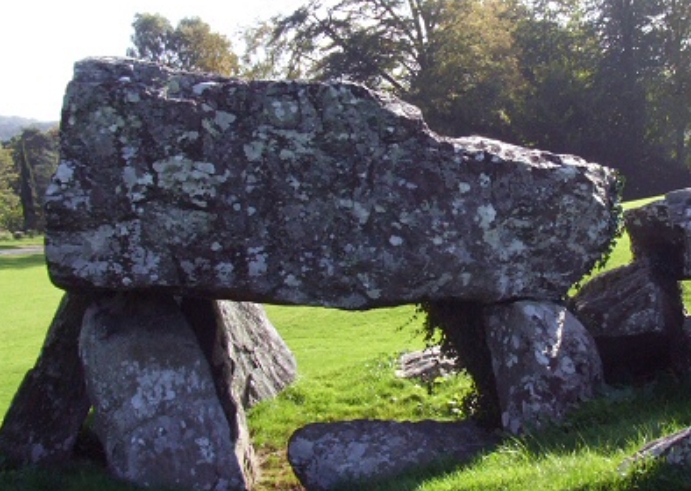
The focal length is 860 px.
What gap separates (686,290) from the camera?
13213 mm

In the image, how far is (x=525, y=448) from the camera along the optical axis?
7.40 m

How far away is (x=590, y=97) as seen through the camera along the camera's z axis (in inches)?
1881

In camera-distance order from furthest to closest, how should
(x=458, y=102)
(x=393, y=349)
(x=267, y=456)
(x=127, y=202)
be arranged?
(x=458, y=102) > (x=393, y=349) > (x=267, y=456) > (x=127, y=202)

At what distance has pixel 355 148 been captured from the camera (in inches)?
320

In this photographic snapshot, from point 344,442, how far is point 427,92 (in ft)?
122

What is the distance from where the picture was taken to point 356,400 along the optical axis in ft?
35.7

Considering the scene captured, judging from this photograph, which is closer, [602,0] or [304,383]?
[304,383]

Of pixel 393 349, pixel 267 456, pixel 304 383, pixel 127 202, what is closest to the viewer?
pixel 127 202

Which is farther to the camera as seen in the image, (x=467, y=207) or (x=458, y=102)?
(x=458, y=102)

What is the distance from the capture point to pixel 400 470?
305 inches

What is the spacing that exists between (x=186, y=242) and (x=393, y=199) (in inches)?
75.7

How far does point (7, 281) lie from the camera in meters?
32.6

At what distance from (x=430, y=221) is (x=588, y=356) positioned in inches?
83.3

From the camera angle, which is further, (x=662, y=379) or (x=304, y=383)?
(x=304, y=383)

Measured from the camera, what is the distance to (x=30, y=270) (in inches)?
1479

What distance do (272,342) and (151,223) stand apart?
4646 millimetres

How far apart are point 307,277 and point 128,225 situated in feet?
5.36

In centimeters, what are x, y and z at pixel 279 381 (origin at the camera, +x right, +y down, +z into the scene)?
(-85, 181, 1173)

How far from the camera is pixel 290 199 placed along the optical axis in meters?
8.01

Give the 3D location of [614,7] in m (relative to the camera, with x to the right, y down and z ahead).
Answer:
(16.19, -14.34, 49.79)

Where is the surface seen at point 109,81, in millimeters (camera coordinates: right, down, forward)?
(-2060, -1455, 7834)

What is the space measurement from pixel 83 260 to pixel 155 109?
1459 mm
